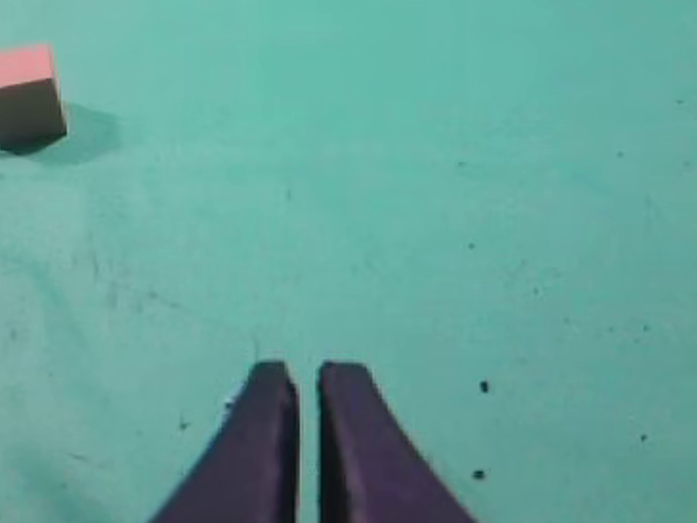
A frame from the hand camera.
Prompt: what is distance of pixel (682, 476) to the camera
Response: approx. 274 millimetres

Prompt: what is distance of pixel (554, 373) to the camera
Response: approx. 301 millimetres

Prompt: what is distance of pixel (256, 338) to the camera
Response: approx. 316 millimetres

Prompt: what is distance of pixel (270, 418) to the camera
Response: approx. 101 millimetres

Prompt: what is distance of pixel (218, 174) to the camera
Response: approx. 382 millimetres

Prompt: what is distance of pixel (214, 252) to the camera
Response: approx. 347 millimetres

